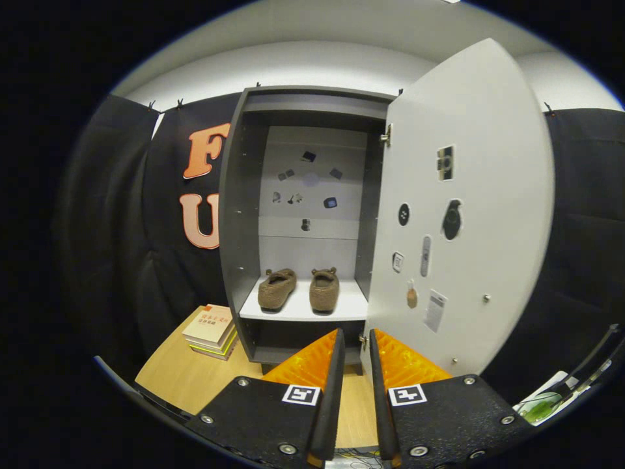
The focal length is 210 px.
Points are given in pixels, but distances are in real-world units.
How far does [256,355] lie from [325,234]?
1.680 feet

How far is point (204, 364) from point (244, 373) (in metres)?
0.17

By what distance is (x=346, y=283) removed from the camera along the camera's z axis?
710 mm

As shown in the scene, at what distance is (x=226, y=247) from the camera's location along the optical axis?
0.43 m

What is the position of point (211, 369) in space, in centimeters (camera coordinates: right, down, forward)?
(-40.4, 53.0, 55.3)

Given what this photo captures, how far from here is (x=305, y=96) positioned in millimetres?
383

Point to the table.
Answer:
[182, 381]

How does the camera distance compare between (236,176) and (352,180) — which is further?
(352,180)

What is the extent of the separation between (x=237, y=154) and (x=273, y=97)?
6.60 inches

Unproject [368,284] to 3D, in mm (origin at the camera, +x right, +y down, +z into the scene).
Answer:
(157, 167, 583)

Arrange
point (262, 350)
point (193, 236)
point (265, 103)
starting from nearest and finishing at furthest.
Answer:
point (265, 103), point (262, 350), point (193, 236)

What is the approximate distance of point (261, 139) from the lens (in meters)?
0.59

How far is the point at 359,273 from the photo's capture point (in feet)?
2.29

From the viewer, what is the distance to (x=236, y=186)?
45.9 cm

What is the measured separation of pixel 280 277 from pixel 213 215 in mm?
560

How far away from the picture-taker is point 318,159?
2.288ft

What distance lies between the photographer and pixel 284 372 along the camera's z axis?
0.09 m

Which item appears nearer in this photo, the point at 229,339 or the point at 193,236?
the point at 229,339

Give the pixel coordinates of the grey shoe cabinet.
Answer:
[234, 215]
